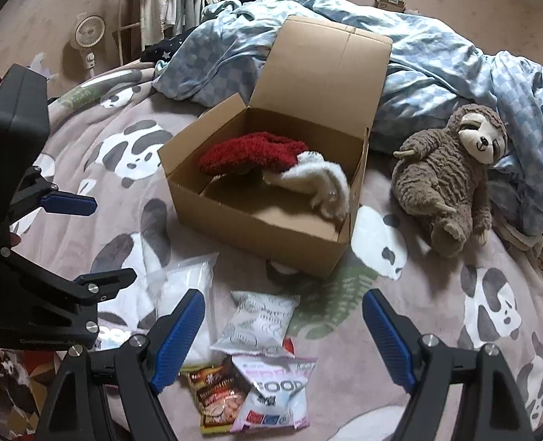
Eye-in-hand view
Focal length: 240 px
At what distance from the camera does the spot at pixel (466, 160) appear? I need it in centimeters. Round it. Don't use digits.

Thirty-one centimetres.

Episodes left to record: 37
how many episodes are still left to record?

37 episodes

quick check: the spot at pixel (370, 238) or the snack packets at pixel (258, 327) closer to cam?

The snack packets at pixel (258, 327).

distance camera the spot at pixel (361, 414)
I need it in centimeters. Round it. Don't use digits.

Twenty-one centimetres.

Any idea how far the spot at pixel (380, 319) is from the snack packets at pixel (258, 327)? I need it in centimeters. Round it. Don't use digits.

Seventeen centimetres.

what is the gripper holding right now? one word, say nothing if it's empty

nothing

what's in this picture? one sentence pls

A gripper with blue-edged fingers is over a bed with a panda-print sheet, where there's an open cardboard box with red and white plush items inside, a sloth plush toy, several packets and a rumpled blue patterned blanket.

